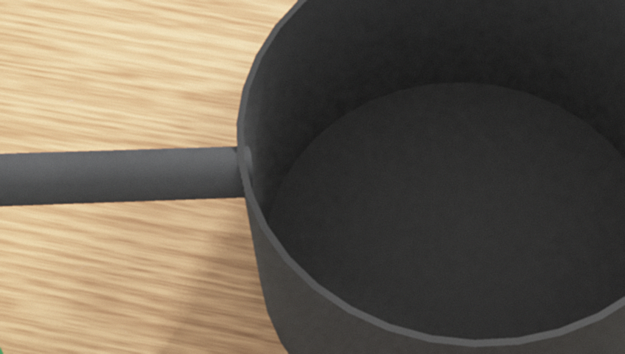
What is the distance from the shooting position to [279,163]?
0.853m

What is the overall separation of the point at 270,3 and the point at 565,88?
0.533 ft

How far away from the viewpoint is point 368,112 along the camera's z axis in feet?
2.908

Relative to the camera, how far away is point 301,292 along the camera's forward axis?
733 mm

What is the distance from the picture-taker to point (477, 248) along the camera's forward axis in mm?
847

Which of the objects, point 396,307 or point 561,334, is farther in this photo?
point 396,307

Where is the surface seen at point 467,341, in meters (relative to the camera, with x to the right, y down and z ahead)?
(0.061, 0.065, 0.703)

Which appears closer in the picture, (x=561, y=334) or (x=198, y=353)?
(x=561, y=334)

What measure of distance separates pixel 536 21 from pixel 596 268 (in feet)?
0.390

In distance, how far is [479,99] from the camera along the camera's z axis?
0.888 m

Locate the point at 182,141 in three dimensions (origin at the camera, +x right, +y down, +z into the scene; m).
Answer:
(-0.064, -0.017, 0.887)

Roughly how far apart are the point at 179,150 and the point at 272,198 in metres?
0.118

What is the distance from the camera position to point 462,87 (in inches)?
35.12

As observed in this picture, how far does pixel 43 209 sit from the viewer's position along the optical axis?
0.871 meters

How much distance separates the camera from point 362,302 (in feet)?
2.740

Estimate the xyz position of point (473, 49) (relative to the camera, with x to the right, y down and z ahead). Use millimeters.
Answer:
(78, -62, 869)

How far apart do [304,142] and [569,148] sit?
12.9 centimetres

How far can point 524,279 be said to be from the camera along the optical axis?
33.01 inches

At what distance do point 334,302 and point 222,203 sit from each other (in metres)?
0.169
